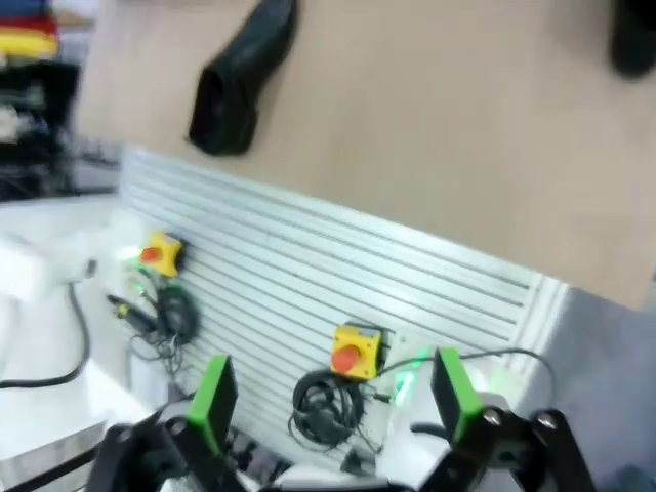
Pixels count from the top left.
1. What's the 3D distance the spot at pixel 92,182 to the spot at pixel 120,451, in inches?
Best guess: 102.0 in.
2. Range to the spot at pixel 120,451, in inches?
Estimated at 3.2 in.
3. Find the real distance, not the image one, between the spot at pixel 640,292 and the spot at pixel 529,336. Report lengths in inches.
My estimate is 8.5 in.
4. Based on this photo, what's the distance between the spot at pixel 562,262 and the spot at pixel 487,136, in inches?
approx 6.8 in
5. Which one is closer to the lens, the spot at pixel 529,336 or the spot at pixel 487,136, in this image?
The spot at pixel 487,136, by the look of it.
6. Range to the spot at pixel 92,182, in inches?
That's 83.0 in.
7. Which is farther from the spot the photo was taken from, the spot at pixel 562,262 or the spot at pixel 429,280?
Farther: the spot at pixel 429,280
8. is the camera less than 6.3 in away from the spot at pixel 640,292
No
